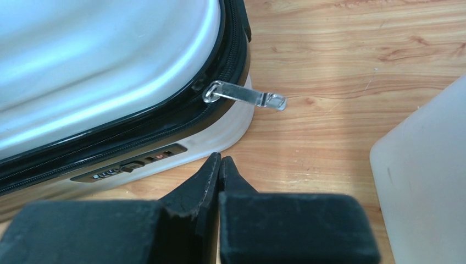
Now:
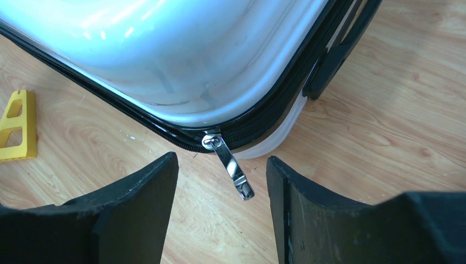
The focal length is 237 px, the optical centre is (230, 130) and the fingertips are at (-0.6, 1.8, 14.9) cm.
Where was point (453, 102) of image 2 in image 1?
[308, 56]
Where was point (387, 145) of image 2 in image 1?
[280, 110]
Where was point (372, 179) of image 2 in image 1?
[284, 142]
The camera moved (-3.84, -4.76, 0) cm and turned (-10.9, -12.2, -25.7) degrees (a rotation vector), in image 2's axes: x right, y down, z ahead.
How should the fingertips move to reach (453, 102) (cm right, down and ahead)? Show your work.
Match in image 1: (308, 56)
Lens distortion: small
With the camera's turn undone = (308, 56) rotated by (10.9, 12.2, 25.7) degrees = (418, 55)
Disparity in y = 55 - 102 = -47 px
Pixels from centre = 55 - 130 = -75 px
Depth = (focal length * move down - pixels from centre * move ahead) / disparity = (237 * (-4.76) - (-75) * 0) / (-47) = (-1128.12 - 0) / (-47) = -1128.12 / (-47) = 24.0 cm
Right of the camera ≈ 22.9 cm
Down from the camera ≈ -2.9 cm
From the fingertips = (right, down, depth) - fingertips = (22.9, -2.9, 24.0) - (-0.6, 1.8, 14.9) = (23.5, -4.7, 9.1) cm
Between the fingers? no
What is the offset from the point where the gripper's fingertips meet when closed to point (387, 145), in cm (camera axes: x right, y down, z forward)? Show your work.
Match in image 1: (280, 110)
Lens distortion: small
With the camera's turn undone = (280, 110) rotated by (10.9, 12.2, 25.7) degrees = (351, 100)
Disparity in y = 100 - 145 = -45 px
Pixels from centre = 100 - 130 = -30 px
Depth = (focal length * move down - pixels from centre * move ahead) / disparity = (237 * (-4.76) - (-30) * 0) / (-45) = (-1128.12 - 0) / (-45) = -1128.12 / (-45) = 25.1 cm
Right of the camera ≈ 16.9 cm
Down from the camera ≈ 1.6 cm
From the fingertips = (right, down, depth) - fingertips = (16.9, 1.6, 25.1) - (-0.6, 1.8, 14.9) = (17.5, -0.2, 10.2) cm
Between the fingers? no
